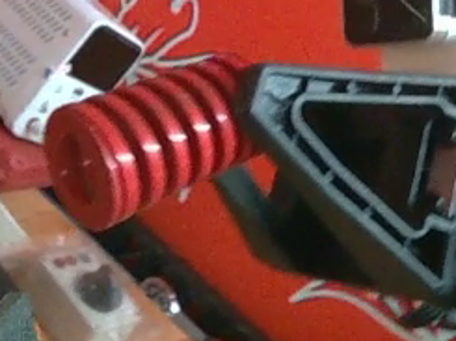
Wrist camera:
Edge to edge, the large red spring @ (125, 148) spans 2.7 cm.
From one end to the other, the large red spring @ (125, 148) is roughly 4.4 cm.
